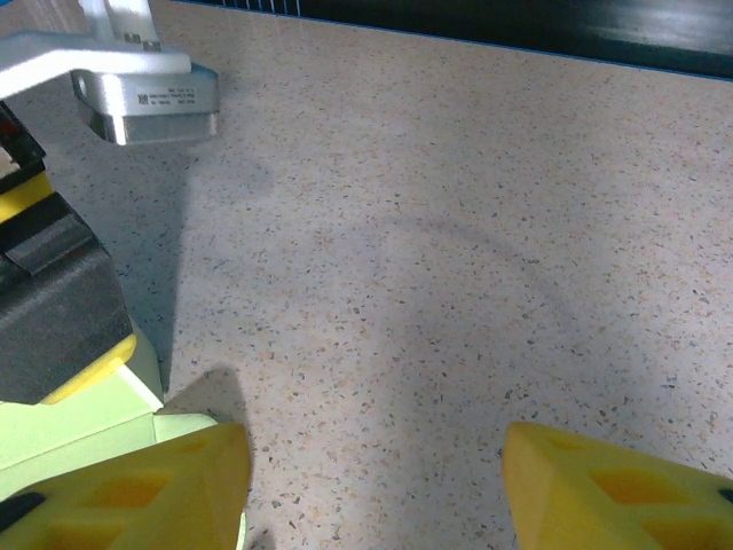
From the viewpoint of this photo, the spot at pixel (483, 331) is 26.2 centimetres away.
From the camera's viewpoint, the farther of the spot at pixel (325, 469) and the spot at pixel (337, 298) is the spot at pixel (337, 298).
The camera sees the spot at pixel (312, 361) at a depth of 25.3 centimetres.
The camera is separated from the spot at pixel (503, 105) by 40.3 centimetres.
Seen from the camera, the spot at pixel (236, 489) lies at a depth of 8.7 centimetres.
